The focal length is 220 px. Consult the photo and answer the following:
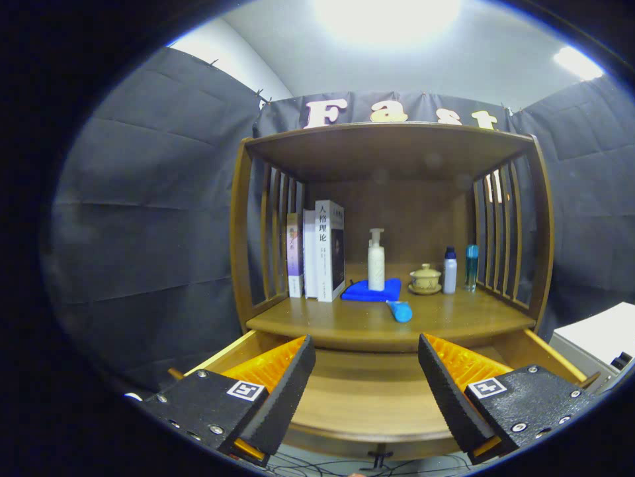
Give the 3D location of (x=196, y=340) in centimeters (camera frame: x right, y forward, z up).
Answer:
(-58.4, 76.4, -50.0)

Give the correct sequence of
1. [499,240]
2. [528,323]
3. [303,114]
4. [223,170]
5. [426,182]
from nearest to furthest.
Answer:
[528,323], [499,240], [426,182], [223,170], [303,114]

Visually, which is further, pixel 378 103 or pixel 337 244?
pixel 378 103

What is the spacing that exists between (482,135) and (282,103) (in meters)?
1.403

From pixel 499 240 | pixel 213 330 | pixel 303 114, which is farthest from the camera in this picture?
pixel 303 114

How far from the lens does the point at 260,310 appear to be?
1.354ft

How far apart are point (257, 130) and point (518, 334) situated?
5.200 ft

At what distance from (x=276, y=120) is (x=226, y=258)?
39.45 inches

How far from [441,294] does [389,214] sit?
0.309m

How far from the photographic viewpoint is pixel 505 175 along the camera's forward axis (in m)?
0.353

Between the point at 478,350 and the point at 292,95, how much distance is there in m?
2.731

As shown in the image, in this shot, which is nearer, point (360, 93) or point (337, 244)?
point (337, 244)

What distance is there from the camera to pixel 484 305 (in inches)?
13.56

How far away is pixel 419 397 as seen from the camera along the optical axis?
0.233 m

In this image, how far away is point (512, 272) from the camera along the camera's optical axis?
0.332 metres

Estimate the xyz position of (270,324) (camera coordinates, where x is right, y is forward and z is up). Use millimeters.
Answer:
(-93, 367, -177)

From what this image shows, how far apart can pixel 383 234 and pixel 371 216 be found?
72mm

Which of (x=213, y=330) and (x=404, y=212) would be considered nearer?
(x=404, y=212)

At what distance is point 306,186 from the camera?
2.252ft

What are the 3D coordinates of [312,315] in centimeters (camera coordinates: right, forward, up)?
(-1.5, 41.5, -17.6)

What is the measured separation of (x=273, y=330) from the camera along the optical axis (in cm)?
34.6

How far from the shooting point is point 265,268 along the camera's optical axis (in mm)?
454

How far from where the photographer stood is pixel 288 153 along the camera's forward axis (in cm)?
42.4
